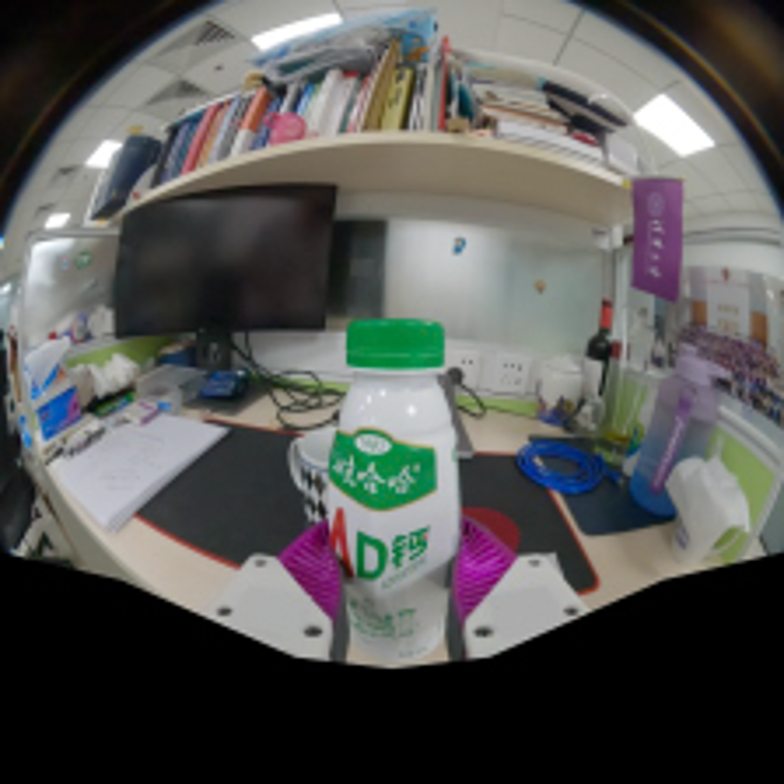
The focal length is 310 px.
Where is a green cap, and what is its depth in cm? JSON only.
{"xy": [397, 344], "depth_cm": 9.6}
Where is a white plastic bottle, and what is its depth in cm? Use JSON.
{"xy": [393, 491], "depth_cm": 9.4}
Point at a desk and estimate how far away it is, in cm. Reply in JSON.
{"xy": [211, 561], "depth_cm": 21.4}
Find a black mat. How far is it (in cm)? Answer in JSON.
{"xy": [239, 502], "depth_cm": 31.0}
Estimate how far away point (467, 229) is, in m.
0.610
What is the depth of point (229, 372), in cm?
63.0
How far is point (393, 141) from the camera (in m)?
0.346
